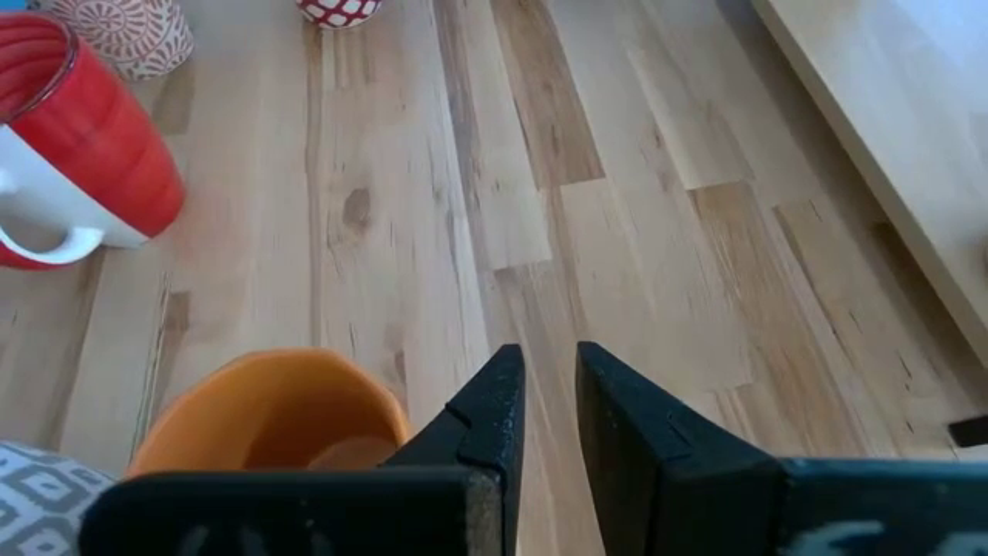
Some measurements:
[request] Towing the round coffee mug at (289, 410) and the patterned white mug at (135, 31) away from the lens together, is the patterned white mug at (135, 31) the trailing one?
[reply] No
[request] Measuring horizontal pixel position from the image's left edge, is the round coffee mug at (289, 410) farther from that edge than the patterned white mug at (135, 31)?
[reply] Yes
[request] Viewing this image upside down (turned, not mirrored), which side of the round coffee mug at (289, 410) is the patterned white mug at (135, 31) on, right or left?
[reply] Right
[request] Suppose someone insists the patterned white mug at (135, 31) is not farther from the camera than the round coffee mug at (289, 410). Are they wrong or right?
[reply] Wrong
